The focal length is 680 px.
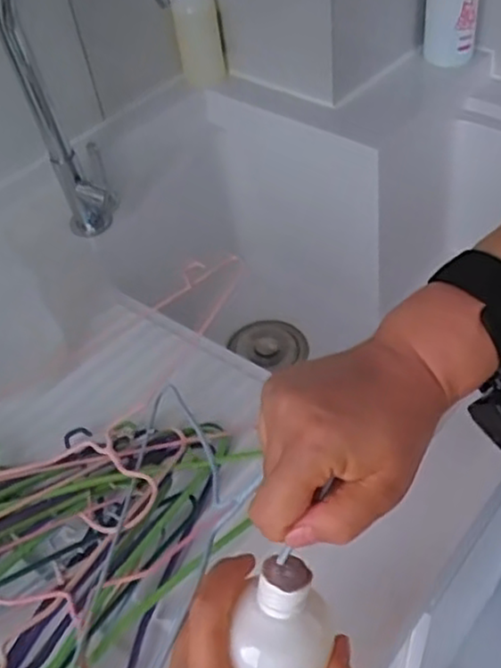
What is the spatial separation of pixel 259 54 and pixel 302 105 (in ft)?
0.339

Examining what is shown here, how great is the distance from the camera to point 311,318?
1010mm

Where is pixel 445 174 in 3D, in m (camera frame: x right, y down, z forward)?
(0.270, -0.221, 0.931)

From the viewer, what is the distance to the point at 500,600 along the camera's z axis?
137.0cm

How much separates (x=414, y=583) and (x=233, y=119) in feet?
3.239

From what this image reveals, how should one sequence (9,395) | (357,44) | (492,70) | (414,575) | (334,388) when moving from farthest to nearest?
(414,575) > (492,70) > (357,44) > (9,395) > (334,388)

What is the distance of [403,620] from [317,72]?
1.056 metres

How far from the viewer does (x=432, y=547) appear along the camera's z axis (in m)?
1.387

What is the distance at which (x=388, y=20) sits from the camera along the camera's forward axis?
0.862 metres

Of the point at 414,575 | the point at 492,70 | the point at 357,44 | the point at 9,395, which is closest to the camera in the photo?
the point at 9,395

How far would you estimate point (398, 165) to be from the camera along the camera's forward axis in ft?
3.042

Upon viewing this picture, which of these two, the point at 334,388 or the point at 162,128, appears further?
the point at 162,128

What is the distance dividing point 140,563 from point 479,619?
43.80 inches

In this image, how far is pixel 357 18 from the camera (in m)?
0.826

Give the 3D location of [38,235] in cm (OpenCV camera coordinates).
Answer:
(-23.5, -11.1, 78.0)

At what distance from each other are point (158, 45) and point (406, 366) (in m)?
0.701

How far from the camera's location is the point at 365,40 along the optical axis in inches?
33.40

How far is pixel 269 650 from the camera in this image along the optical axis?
0.298 m

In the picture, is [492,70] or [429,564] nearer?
[492,70]

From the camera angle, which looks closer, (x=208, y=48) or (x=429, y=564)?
(x=208, y=48)

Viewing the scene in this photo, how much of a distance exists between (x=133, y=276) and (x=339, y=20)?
15.41 inches

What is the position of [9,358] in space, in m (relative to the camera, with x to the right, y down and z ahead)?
(-0.224, 0.023, 0.652)

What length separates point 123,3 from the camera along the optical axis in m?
0.809
